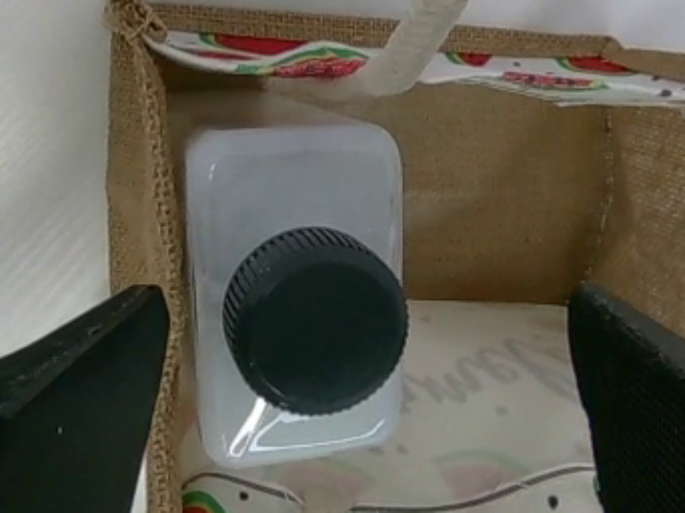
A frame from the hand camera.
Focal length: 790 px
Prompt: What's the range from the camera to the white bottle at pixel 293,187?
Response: It's roughly 15.9 centimetres from the lens.

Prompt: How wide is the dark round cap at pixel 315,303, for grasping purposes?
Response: 3.6 centimetres

